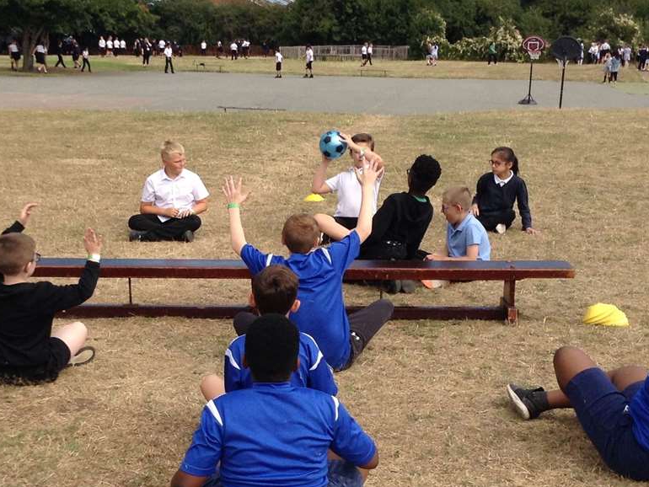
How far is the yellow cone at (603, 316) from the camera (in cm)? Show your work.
Opposite edges: (583, 315), (629, 321)
Physical span: about 37.1 cm
Span in the image = sqrt((629 - 583)^2 + (321 - 315)^2) = 46 px
Focal length: about 940 px
Distance from the camera = focal length * physical span / span in the image = 940 * 37.1 / 46 = 758.1 cm
